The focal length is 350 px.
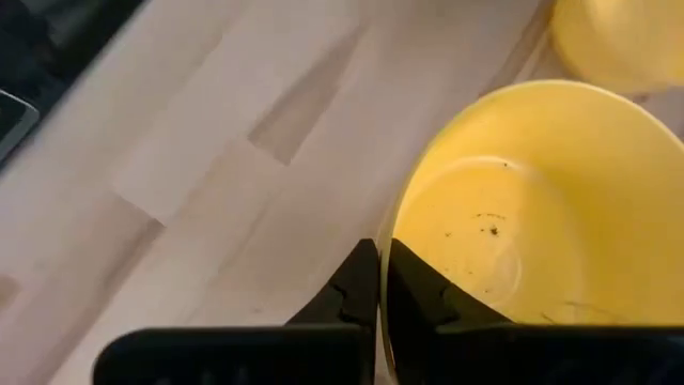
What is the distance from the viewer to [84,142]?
206mm

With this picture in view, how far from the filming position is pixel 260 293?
20.3 cm

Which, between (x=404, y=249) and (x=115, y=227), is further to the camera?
(x=115, y=227)

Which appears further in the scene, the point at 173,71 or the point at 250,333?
the point at 173,71

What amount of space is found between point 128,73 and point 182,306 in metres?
0.148

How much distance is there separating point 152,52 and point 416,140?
0.582 feet

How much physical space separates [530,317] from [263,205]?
15.1 cm

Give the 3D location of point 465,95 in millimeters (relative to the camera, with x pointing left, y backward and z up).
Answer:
(-78, -230, 65)

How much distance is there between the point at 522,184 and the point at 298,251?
0.127 metres

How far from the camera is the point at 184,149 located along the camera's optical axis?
0.210 meters

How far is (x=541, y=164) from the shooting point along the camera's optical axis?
0.147 m

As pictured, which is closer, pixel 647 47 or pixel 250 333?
pixel 250 333

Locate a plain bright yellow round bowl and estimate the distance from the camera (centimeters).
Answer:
(534,203), 14.9 centimeters

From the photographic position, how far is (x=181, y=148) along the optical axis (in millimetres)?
210

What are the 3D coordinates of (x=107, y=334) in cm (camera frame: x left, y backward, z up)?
(13.6, -19.3, -8.0)

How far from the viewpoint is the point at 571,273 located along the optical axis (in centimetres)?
14.9

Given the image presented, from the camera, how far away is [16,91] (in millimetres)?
193

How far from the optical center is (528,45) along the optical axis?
0.239 m
